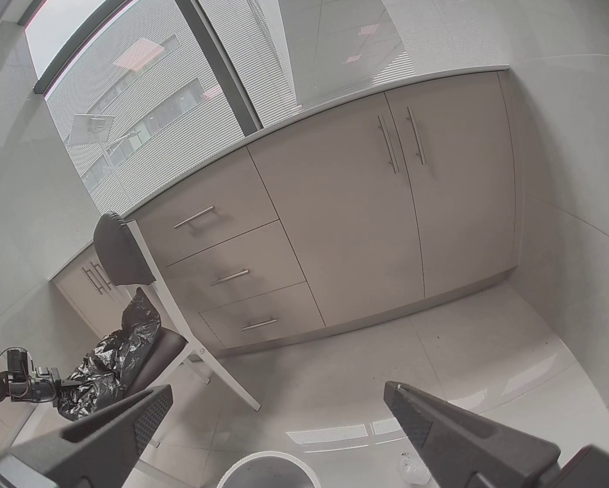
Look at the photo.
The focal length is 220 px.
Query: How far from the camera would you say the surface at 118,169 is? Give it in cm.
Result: I'd say 103.2 cm.
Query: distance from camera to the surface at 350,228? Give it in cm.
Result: The depth is 65.5 cm.
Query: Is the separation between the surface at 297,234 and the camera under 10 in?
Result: No
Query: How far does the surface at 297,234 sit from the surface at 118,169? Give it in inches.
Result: ~47.0 in
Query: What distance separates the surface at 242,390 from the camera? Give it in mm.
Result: Somewhere near 633 mm.
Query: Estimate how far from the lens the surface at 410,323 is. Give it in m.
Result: The camera is 0.824 m from the surface at 410,323.
